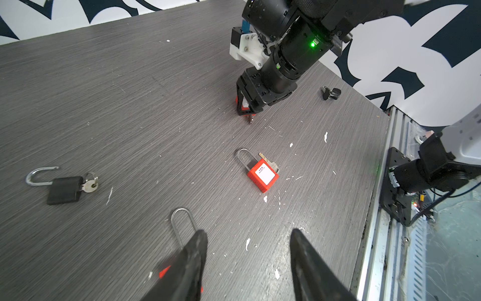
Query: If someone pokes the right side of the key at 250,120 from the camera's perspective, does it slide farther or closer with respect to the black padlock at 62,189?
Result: closer
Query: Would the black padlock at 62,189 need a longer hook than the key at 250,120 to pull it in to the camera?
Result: no
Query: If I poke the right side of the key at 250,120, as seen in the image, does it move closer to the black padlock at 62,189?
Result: yes
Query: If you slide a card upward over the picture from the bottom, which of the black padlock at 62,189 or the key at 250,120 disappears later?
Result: the key
